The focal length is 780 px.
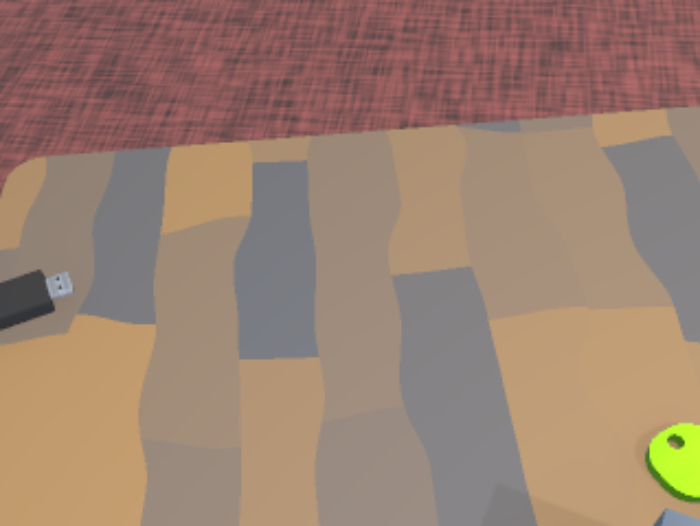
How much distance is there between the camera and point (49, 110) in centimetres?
29.1

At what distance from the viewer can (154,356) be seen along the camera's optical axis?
0.214 metres

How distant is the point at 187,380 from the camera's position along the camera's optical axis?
20.8cm

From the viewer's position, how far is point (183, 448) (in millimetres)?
194

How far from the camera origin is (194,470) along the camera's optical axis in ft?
0.623

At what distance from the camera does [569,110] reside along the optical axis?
27.9 cm

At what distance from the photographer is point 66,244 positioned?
0.798ft

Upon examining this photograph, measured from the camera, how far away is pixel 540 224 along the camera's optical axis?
242 mm

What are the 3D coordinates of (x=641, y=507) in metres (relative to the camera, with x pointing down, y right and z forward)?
(0.057, 0.068, 0.181)

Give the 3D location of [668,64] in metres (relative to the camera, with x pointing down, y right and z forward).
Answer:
(-0.068, 0.111, 0.293)

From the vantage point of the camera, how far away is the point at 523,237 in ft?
0.782
